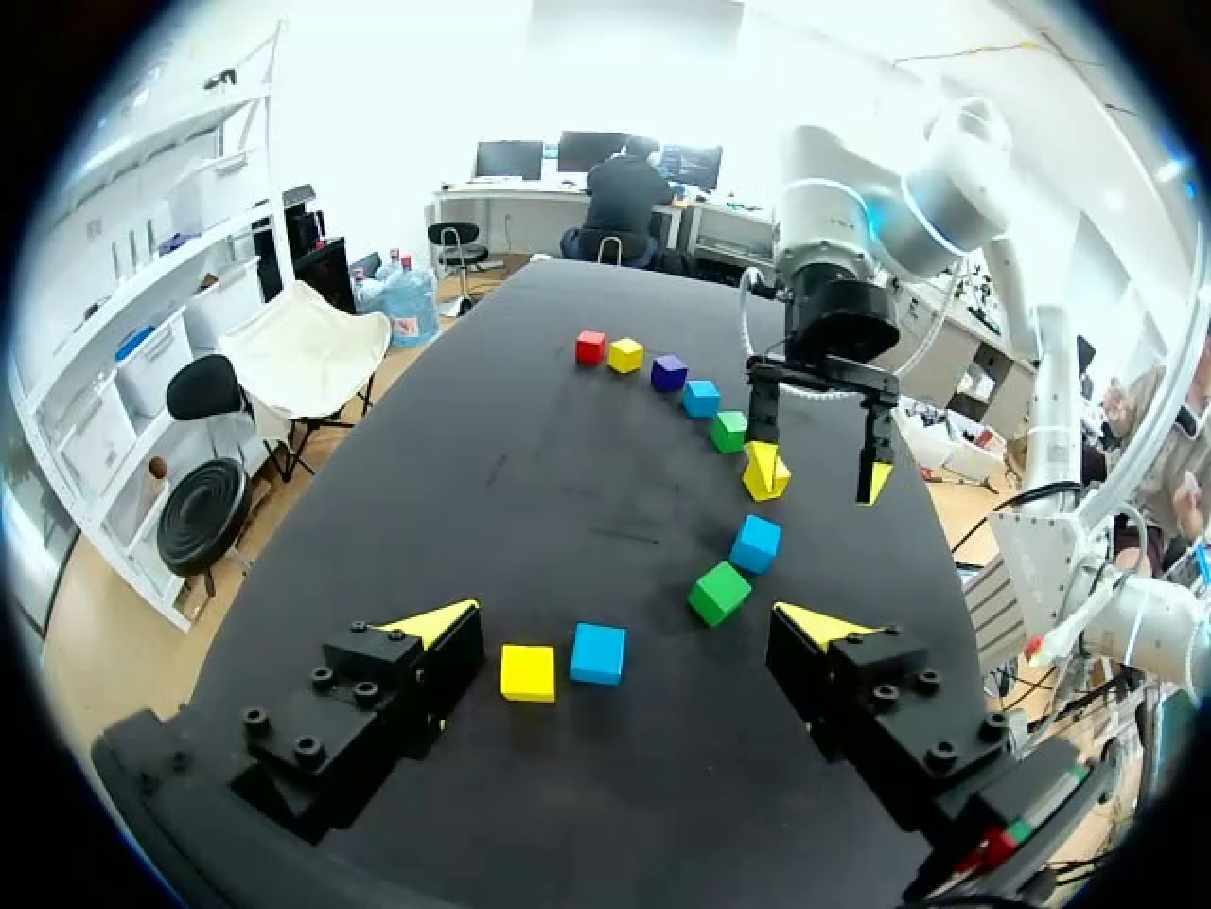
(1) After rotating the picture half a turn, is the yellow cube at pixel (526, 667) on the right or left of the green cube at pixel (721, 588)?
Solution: Right.
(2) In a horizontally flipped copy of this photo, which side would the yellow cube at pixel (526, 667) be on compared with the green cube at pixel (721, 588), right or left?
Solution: Right.
